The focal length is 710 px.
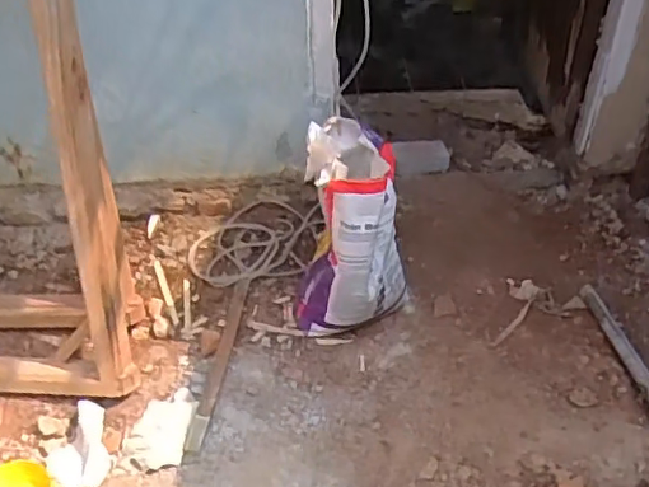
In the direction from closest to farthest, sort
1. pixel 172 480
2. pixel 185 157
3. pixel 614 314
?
pixel 172 480 → pixel 614 314 → pixel 185 157

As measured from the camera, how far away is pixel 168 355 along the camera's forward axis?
1874mm

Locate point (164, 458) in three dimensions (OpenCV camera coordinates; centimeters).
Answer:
(-36.1, 49.0, 159.2)

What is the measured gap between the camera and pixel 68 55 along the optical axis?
147.5cm

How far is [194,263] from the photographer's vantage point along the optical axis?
7.067 ft

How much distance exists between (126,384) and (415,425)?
2.329 feet

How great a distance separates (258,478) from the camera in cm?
154.5

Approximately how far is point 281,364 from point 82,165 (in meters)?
0.70

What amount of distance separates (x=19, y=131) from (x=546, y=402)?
5.357ft

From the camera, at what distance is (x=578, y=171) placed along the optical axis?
91.37 inches

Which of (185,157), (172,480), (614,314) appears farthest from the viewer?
(185,157)

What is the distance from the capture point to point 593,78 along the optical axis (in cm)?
214.8

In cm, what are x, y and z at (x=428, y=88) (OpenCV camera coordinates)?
(38.8, -56.9, 266.5)

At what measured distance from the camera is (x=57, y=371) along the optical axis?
68.99 inches

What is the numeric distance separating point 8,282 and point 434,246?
1.26 m

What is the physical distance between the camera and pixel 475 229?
7.336 ft

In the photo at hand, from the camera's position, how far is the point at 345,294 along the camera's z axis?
1.76 meters

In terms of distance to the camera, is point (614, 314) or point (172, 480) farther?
point (614, 314)

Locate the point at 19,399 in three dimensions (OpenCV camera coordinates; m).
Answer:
(-0.744, 0.387, 1.743)

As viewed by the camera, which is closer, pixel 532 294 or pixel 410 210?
pixel 532 294

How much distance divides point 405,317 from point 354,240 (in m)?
0.40

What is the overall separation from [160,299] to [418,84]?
1.27 meters
